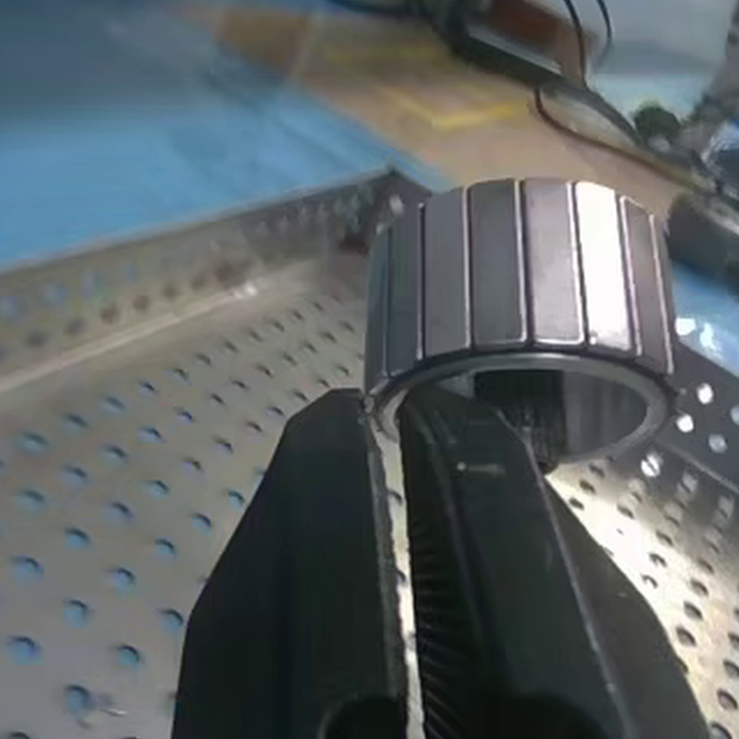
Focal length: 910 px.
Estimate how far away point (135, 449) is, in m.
0.24
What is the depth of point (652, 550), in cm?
29.8
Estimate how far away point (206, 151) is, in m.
0.43
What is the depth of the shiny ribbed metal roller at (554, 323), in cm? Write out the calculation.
Actual size ≈ 3.3 cm
Opposite edges: (368, 323), (668, 323)
Apparent size = 668 - 368 = 300 px
Depth = focal length × actual size / apparent size = 910 × 3.3 / 300 = 10.0 cm
